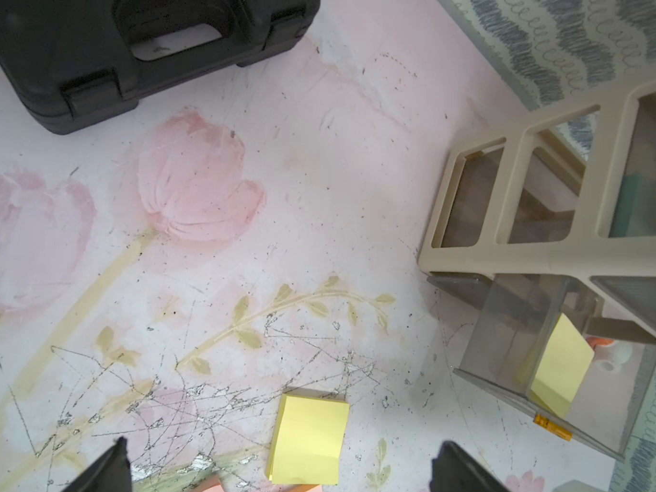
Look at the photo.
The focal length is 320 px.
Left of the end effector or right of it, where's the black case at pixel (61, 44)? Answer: left
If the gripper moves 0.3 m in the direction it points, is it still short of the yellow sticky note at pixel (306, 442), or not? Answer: nope
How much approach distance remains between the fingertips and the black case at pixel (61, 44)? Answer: 165 mm
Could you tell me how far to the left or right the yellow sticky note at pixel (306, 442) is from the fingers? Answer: 24 mm right
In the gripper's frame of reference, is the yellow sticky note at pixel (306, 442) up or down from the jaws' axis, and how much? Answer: 193 mm down
